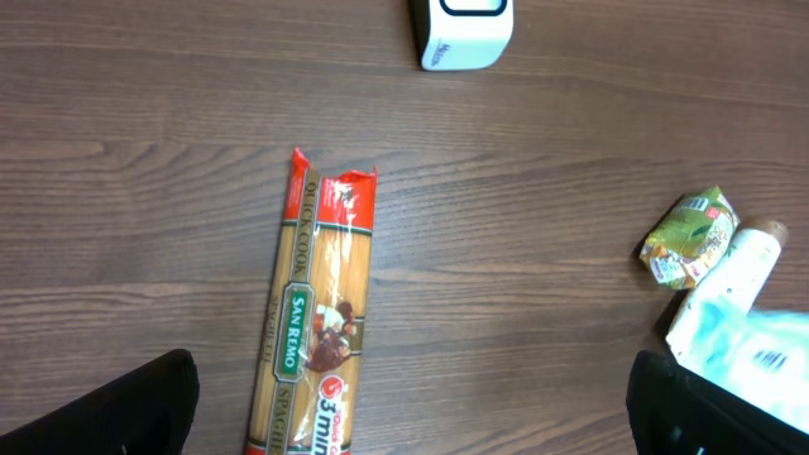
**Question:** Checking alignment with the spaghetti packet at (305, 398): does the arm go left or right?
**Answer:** Left.

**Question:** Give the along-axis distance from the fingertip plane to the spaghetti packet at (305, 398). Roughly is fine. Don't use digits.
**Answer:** One hundred sixty-three millimetres.

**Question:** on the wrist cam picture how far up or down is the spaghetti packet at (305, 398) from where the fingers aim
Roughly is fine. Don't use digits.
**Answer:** One hundred ninety-four millimetres down.

